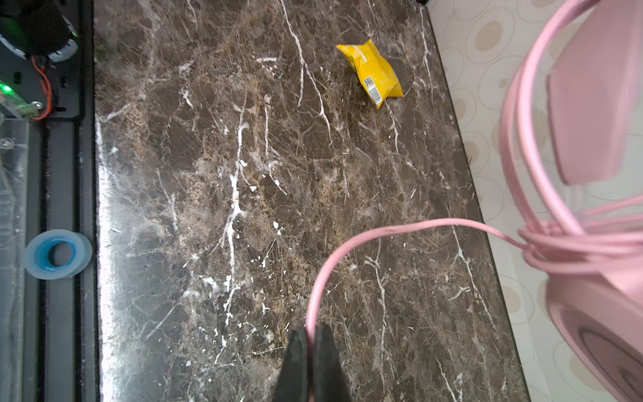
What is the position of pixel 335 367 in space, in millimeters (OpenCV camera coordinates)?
(4, 46, 72)

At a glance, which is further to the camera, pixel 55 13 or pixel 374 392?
pixel 374 392

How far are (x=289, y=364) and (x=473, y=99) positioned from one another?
0.722 meters

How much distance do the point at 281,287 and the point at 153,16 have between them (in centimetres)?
42.7

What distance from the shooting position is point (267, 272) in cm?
35.2

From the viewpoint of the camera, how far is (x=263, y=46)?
0.427 metres

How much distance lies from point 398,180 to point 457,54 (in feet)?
1.295

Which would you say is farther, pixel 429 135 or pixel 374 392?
pixel 429 135

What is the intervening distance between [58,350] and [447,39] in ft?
3.018

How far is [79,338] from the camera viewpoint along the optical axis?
0.841ft

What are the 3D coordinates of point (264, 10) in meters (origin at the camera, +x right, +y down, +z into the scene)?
(-0.105, -0.328, 0.443)

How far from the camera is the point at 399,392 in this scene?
1.324 feet

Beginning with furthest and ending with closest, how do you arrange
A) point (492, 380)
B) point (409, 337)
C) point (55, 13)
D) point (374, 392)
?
point (492, 380), point (409, 337), point (374, 392), point (55, 13)

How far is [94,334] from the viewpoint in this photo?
26.0 cm

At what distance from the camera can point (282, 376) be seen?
0.068 meters

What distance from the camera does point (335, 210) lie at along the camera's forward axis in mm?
420

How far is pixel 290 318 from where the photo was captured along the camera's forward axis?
353 millimetres
